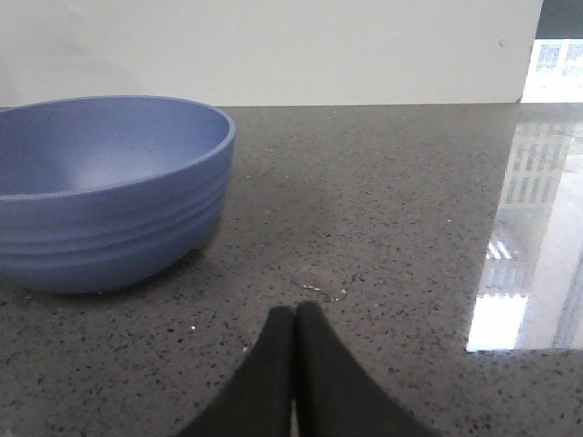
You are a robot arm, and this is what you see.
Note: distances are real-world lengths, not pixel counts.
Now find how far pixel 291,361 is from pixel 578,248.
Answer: Approx. 256 mm
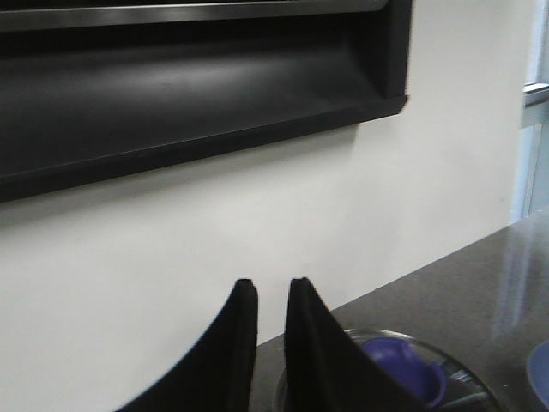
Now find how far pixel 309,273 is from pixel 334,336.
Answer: Approx. 528 mm
